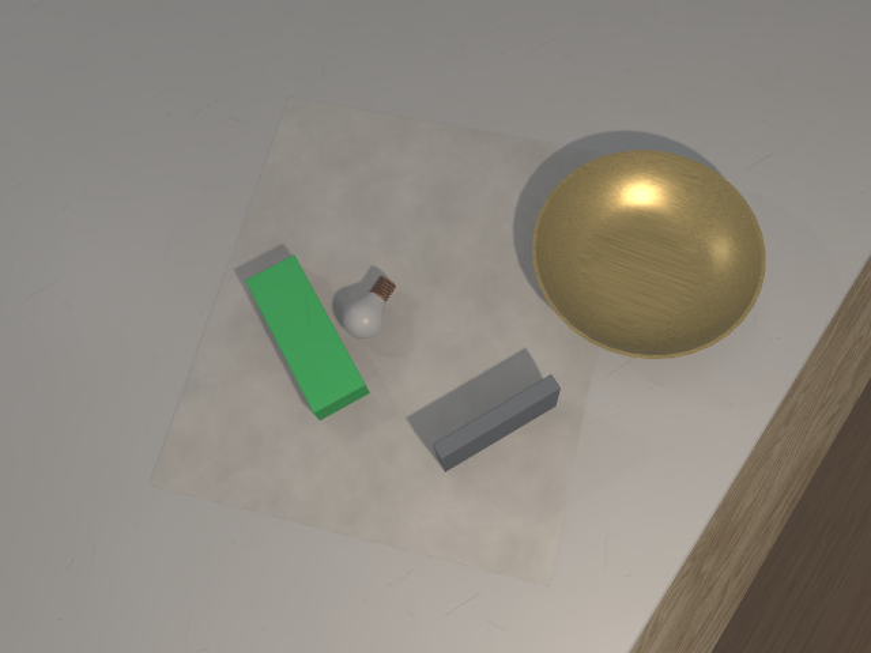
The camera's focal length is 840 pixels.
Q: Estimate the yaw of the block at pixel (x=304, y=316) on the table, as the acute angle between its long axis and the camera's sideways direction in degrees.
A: 61 deg
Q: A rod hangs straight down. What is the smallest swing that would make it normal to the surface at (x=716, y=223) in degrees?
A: 42 deg
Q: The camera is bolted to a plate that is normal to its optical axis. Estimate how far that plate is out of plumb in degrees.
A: 70 deg
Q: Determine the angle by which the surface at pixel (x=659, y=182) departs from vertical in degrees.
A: 45 deg
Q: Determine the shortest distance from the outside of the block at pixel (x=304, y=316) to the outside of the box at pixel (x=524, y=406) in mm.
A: 76 mm
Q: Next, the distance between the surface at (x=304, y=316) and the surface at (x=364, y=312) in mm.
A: 50 mm
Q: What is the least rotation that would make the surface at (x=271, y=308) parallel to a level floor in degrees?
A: 0 deg
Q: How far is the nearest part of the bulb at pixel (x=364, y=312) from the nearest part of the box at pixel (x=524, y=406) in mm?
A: 109 mm
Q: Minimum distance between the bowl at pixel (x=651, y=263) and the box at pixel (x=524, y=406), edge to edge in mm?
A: 41 mm
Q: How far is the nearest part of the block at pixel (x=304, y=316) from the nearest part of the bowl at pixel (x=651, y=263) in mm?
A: 153 mm
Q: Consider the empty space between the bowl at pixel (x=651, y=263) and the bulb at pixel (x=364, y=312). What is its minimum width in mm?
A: 113 mm
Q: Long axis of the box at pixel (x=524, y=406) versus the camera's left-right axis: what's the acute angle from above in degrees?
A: 30 deg
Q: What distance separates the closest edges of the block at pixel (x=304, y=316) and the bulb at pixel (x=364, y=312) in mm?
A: 7 mm
